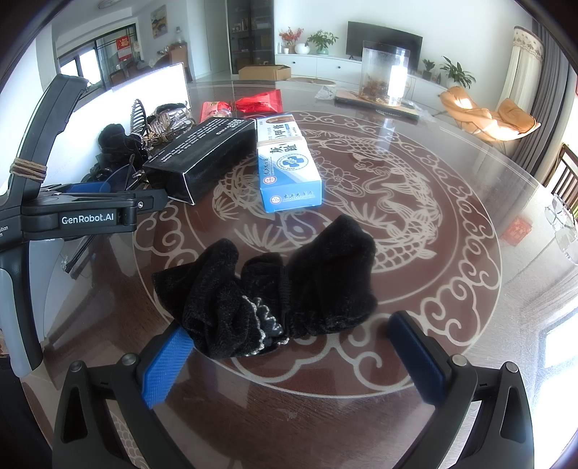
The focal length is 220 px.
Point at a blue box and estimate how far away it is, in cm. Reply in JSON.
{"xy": [289, 179], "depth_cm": 14.1}
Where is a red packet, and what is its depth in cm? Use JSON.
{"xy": [267, 101], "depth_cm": 26.6}
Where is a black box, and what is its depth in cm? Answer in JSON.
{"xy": [189, 166], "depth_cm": 14.0}
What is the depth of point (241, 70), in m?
2.141
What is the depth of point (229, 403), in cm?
8.6
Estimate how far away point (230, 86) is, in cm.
42.4
